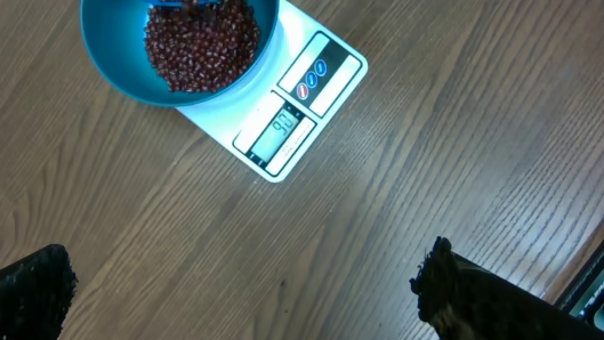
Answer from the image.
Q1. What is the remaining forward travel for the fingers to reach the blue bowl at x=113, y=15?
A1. Looks like 11.0 inches.

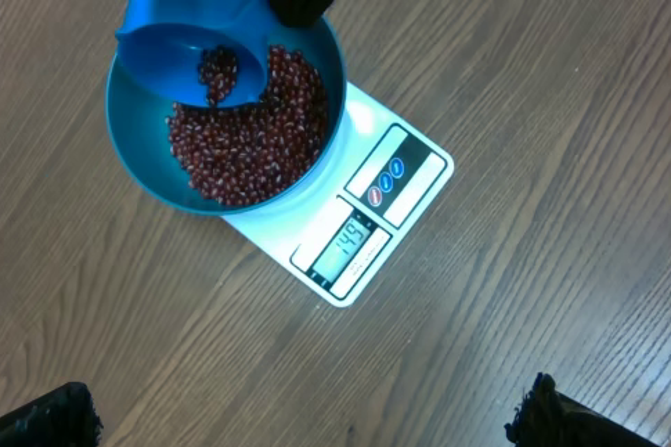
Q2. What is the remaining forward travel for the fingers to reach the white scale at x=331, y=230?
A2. Looks like 10.4 inches.

